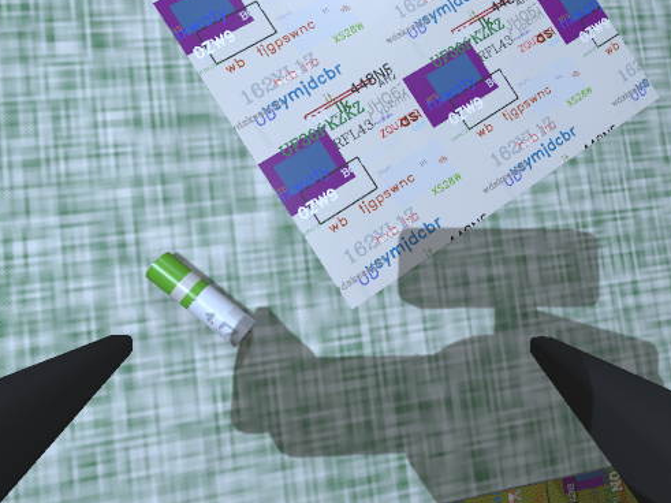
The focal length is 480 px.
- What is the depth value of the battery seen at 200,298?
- Looks like 0.210 m.
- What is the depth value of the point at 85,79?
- Looks like 0.222 m.
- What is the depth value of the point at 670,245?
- Looks like 0.250 m.
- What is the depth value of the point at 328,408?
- Looks like 0.228 m.
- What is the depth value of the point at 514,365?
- Looks like 0.238 m.
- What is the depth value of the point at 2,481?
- Looks like 0.081 m.
